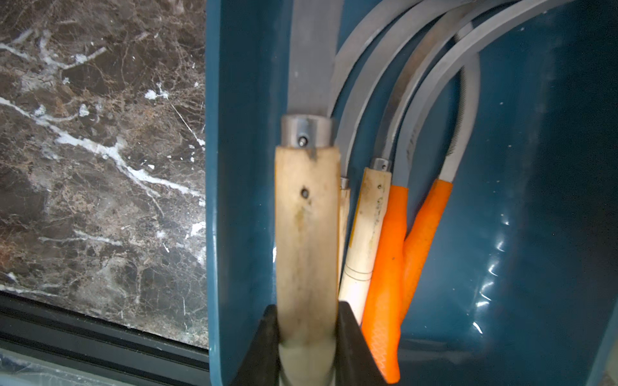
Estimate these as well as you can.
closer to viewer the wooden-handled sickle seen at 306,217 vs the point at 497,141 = The wooden-handled sickle seen at 306,217.
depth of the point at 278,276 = 73 mm.
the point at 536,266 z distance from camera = 168 mm.
